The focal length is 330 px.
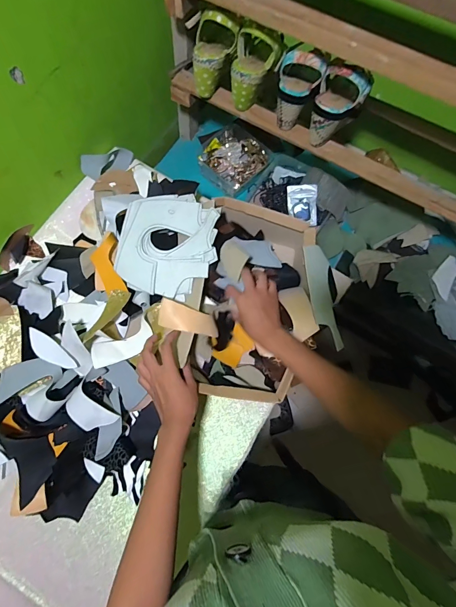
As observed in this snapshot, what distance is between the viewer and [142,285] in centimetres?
60.2

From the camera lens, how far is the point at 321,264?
1.935ft

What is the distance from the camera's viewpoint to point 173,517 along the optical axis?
0.410 metres

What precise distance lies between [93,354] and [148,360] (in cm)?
12.8

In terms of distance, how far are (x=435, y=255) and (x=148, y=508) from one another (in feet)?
2.871

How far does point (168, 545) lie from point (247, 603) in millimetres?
185

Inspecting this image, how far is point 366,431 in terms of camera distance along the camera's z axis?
432 millimetres

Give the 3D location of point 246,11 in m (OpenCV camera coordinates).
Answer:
(0.027, -0.462, 0.503)

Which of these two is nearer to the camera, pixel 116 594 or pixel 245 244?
pixel 116 594

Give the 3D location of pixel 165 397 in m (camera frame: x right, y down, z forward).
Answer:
(-0.096, 0.139, 0.489)

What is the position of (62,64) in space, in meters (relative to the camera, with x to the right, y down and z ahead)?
(-0.281, -0.406, 0.517)

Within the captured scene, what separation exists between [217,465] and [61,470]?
0.893ft

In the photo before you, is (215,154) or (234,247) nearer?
(234,247)

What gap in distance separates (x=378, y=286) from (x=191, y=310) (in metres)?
0.553

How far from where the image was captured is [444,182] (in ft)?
3.194

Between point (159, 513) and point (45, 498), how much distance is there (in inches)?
10.49

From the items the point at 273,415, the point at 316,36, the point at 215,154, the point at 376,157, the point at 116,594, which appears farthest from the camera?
the point at 273,415

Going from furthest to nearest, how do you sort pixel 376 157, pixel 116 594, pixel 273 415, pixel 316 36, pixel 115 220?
pixel 273 415 → pixel 376 157 → pixel 115 220 → pixel 316 36 → pixel 116 594

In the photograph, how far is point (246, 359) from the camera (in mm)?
641

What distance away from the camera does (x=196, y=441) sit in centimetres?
61.3

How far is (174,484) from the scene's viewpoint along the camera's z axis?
1.405 ft

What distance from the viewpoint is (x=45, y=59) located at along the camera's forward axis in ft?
1.602

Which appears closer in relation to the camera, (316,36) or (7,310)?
(316,36)
